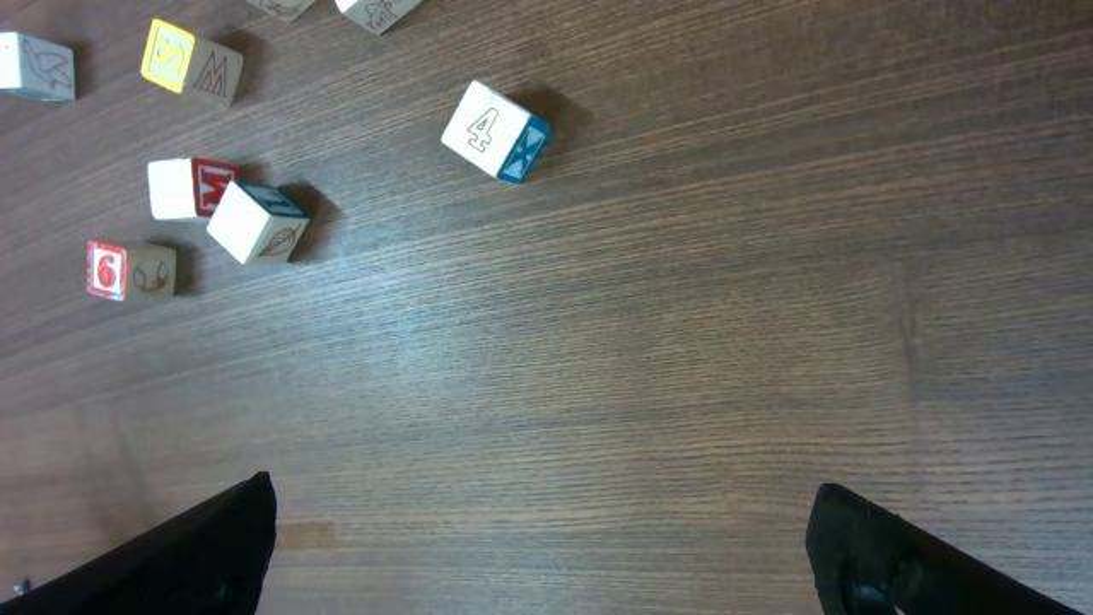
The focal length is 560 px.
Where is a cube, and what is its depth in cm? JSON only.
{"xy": [36, 60], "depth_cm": 31.7}
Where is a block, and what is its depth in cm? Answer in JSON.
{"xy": [496, 134], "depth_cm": 22.8}
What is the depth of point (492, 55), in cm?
25.7
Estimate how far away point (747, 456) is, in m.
0.238
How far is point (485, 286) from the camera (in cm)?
26.8
